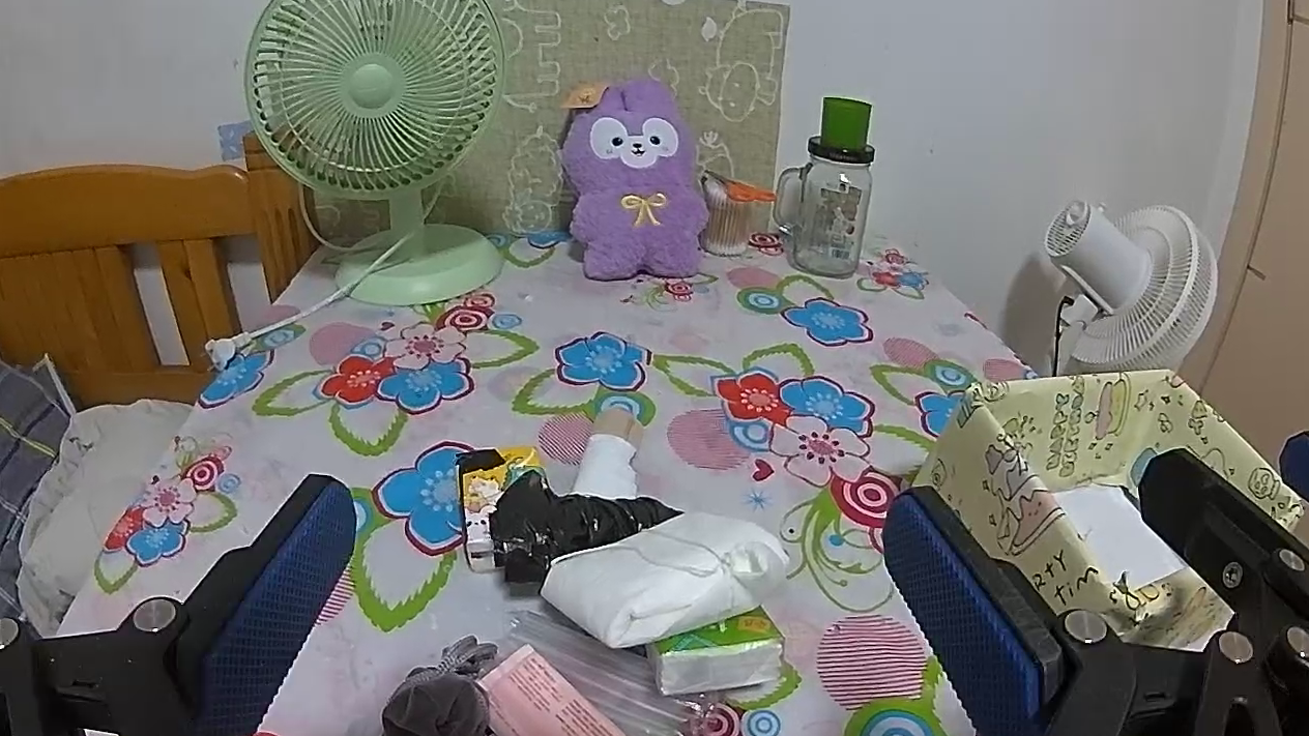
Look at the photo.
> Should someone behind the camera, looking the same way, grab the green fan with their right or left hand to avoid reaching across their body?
left
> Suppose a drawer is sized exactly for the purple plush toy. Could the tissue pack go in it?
yes
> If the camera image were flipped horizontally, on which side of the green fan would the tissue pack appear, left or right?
left
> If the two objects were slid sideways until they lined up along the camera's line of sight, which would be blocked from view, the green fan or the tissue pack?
the green fan
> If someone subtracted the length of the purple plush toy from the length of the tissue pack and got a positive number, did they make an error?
yes
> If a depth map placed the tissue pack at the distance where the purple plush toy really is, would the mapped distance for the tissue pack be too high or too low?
too high
